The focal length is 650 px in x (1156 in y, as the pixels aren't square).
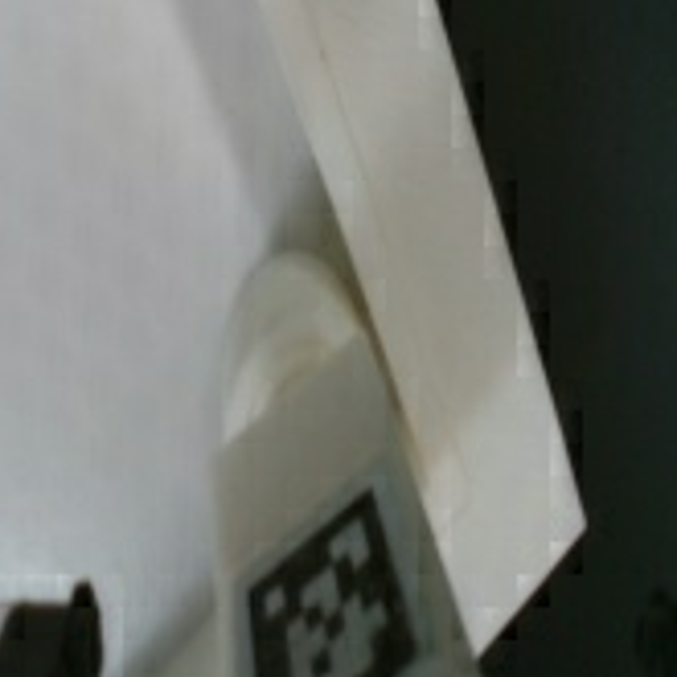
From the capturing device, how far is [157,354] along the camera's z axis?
148mm

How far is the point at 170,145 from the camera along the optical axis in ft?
0.459

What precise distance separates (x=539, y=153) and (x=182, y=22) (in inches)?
3.38

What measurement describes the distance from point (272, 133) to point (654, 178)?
0.318 ft

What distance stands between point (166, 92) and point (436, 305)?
0.063 metres

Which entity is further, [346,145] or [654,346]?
[654,346]

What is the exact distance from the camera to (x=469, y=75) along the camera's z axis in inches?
5.95

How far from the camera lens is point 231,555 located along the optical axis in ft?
0.322

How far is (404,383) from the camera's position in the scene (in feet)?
0.432

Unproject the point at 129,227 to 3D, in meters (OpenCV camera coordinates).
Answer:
(-0.046, -0.014, 0.141)

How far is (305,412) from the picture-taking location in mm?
108

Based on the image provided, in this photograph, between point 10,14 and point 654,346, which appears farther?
point 654,346

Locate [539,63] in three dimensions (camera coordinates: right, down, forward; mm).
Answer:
(48, -37, 154)

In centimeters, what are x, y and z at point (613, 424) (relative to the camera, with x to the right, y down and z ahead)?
(7.4, 1.3, 17.6)

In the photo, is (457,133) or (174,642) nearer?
(457,133)

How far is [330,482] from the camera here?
97mm

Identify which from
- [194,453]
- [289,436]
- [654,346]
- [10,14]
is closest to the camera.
[289,436]

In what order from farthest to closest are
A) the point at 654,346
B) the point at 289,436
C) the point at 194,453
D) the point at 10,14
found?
the point at 654,346, the point at 194,453, the point at 10,14, the point at 289,436

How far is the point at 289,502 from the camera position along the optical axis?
9.9 cm

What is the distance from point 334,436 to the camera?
10.2 centimetres

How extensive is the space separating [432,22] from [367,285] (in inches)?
1.20

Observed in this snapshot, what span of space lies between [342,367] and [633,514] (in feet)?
0.367
